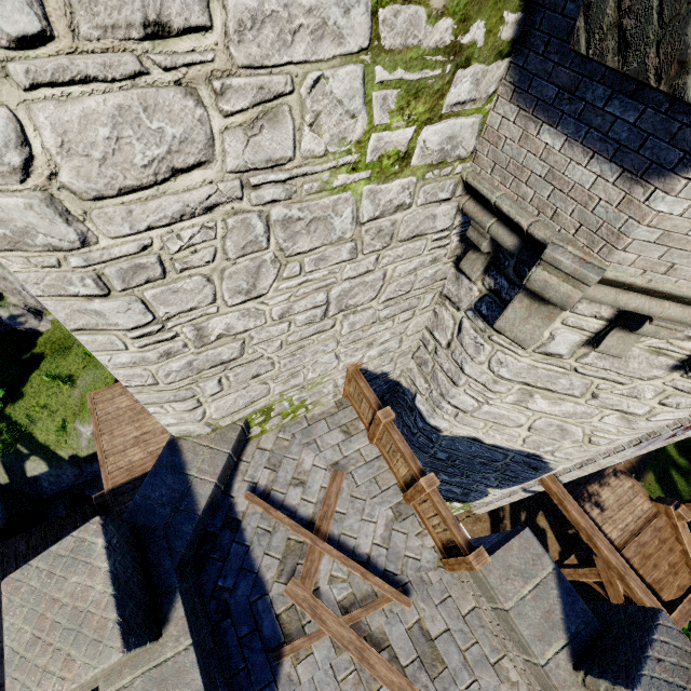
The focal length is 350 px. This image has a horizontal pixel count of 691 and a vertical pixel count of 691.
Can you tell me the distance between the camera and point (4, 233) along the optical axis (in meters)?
2.16

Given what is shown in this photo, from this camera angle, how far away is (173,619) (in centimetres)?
411

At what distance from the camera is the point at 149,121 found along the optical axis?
200cm

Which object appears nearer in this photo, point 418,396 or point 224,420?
point 224,420

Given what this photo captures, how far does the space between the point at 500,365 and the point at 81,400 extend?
13.4 m

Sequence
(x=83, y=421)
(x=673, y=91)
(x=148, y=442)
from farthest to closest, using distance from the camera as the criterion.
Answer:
1. (x=83, y=421)
2. (x=148, y=442)
3. (x=673, y=91)

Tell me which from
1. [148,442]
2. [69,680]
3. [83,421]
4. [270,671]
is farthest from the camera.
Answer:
[83,421]

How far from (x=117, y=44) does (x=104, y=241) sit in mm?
1155

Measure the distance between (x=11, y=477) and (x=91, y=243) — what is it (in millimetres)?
14740

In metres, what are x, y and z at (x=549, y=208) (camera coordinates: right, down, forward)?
(1.84, -1.23, 3.12)

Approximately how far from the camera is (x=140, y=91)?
6.17 ft

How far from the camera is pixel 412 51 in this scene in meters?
2.45

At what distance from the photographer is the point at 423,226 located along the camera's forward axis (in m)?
4.06

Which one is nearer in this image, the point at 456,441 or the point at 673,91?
the point at 673,91

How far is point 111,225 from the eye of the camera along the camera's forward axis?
2.33m

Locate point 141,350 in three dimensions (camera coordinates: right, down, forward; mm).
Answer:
(-1966, 47, 3338)

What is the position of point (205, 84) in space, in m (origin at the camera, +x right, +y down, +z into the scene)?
(-0.81, -1.51, 2.00)

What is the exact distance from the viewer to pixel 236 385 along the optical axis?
4.69 metres

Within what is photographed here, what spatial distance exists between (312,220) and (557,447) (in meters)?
6.42

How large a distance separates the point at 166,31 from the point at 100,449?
36.3 ft

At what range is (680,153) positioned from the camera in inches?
88.7

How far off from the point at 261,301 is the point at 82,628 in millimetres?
3644

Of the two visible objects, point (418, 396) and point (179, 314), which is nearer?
point (179, 314)
